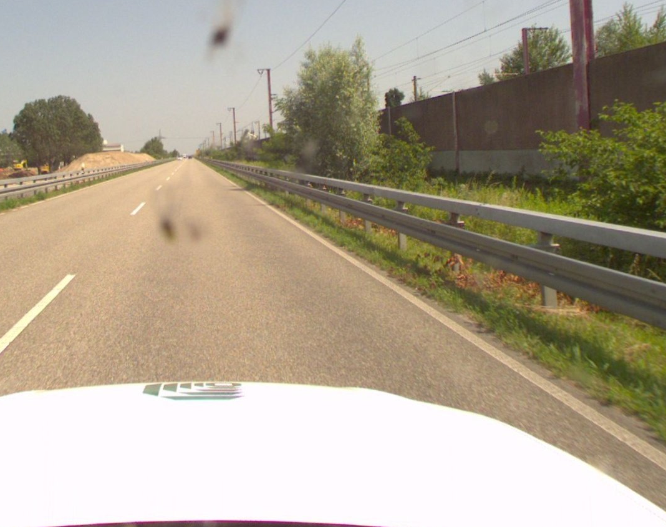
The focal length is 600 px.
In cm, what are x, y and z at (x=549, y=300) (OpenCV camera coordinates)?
(197, 29, 666)

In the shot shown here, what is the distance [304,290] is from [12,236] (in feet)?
23.1

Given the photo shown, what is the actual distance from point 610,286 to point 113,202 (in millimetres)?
16293

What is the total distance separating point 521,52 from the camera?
7724 centimetres

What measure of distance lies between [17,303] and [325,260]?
4290 millimetres

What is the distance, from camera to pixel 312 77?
25140 mm

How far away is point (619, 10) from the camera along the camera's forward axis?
61622 millimetres

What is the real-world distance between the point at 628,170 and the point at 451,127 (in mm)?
16536

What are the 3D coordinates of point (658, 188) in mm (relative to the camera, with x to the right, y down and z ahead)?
(3835, -982, 8583)

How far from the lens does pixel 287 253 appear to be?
9.42 meters

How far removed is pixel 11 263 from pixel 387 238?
6548 millimetres

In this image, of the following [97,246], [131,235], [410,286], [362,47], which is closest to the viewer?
[410,286]

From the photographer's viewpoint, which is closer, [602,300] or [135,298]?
[602,300]

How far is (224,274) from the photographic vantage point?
7.69 meters

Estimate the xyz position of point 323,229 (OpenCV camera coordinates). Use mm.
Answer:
(-243, -633, 11861)

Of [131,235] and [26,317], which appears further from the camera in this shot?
[131,235]

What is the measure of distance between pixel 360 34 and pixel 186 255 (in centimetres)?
1695

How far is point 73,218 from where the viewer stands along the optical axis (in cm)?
1395

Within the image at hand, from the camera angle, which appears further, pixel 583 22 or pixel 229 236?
pixel 583 22

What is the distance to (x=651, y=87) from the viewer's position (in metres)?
14.9

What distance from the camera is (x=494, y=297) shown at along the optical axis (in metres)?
6.79

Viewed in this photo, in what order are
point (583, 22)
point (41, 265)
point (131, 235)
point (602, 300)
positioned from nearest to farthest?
point (602, 300), point (41, 265), point (131, 235), point (583, 22)

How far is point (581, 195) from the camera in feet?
30.3
